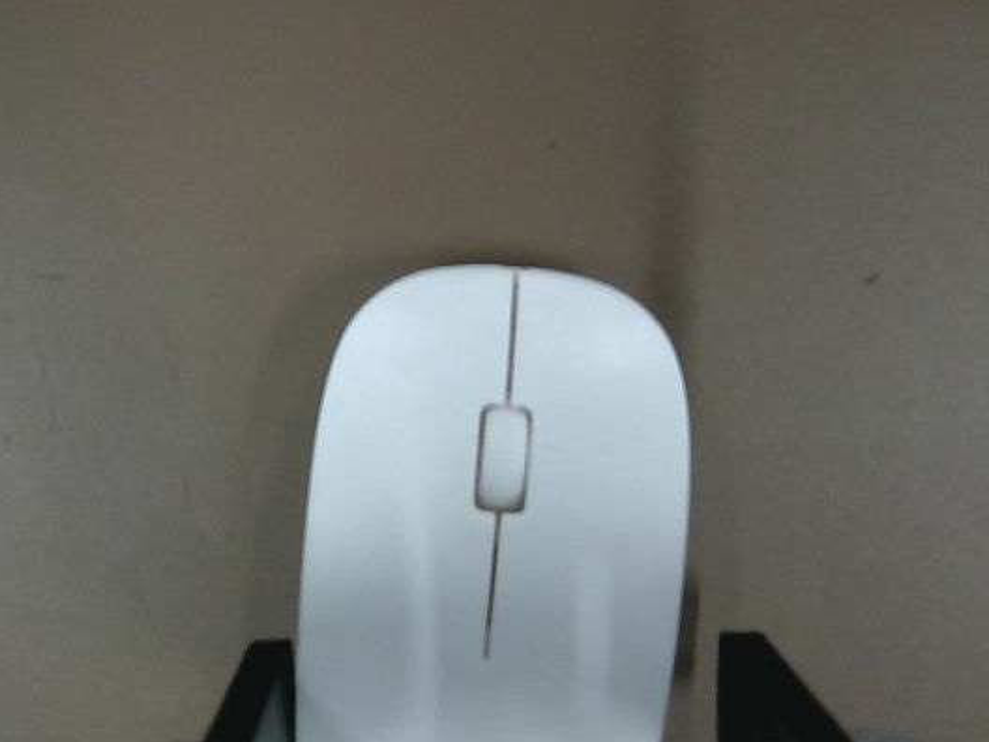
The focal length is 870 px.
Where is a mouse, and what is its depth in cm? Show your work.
Position in the image: (499, 504)
Opposite edges: (306, 528), (684, 555)
Span in the image = √((684 - 306)² + (555 - 528)²) = 379 px
Physical span ≈ 5.8 cm
Depth = focal length × physical span / span in the image = 870 × 5.8 / 379 = 13.3 cm
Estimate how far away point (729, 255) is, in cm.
14.2
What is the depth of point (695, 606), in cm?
15.5
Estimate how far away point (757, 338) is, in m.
0.145
